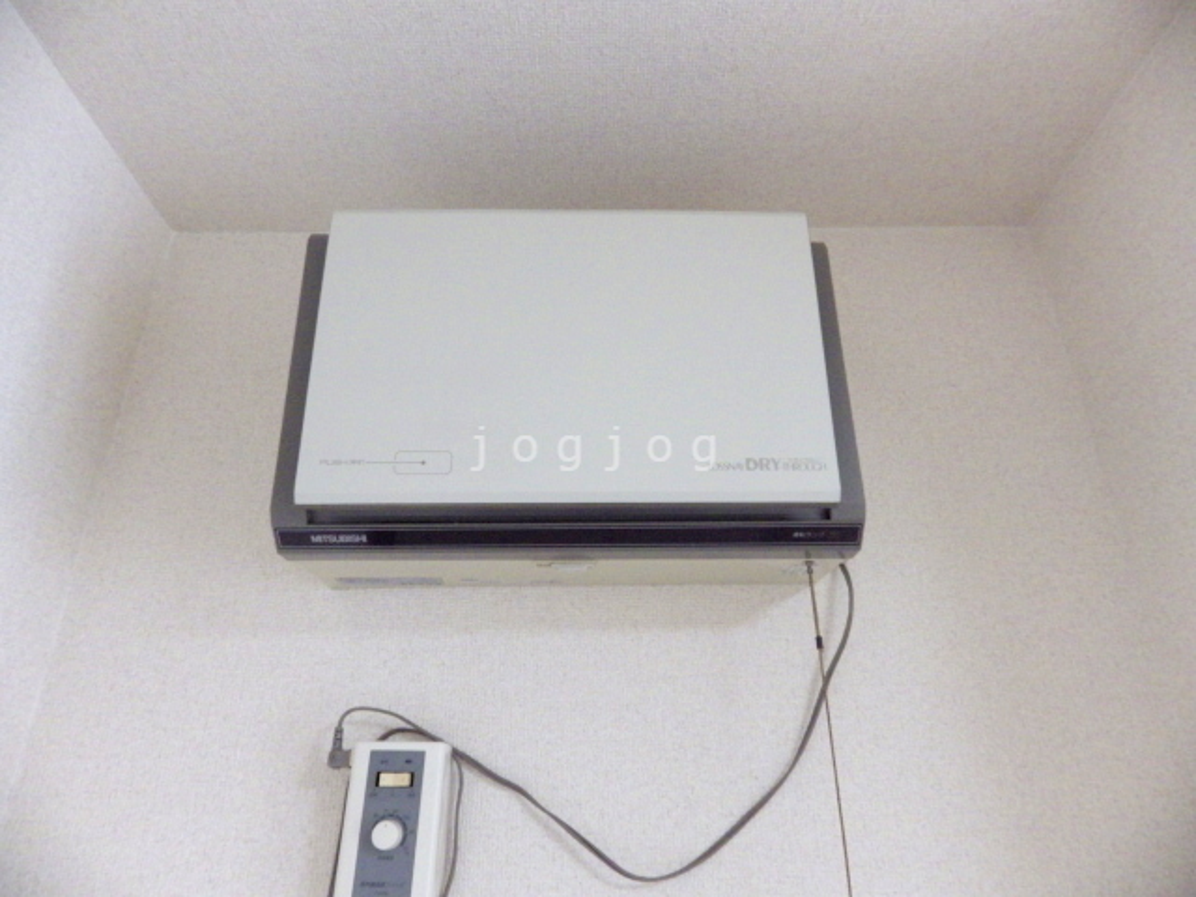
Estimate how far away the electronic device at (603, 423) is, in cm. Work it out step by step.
Endpoints: (283, 401), (849, 393)
Actual size ~ 39.9 cm
Size in the image = sqrt((849 - 283)**2 + (401 - 393)**2) = 566 px
Focal length ~ 760 px
Depth = focal length * actual size / size in the image = 760 * 39.9 / 566 = 53.6 cm
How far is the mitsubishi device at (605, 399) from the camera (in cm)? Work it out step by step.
Endpoints: (281, 417), (855, 417)
Actual size ~ 40.4 cm
Size in the image = 855 - 281 = 574 px
Depth = focal length * actual size / size in the image = 760 * 40.4 / 574 = 53.5 cm
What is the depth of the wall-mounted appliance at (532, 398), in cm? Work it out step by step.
Endpoints: (283, 401), (849, 398)
Actual size ~ 39.9 cm
Size in the image = sqrt((849 - 283)**2 + (401 - 398)**2) = 566 px
Depth = focal length * actual size / size in the image = 760 * 39.9 / 566 = 53.6 cm
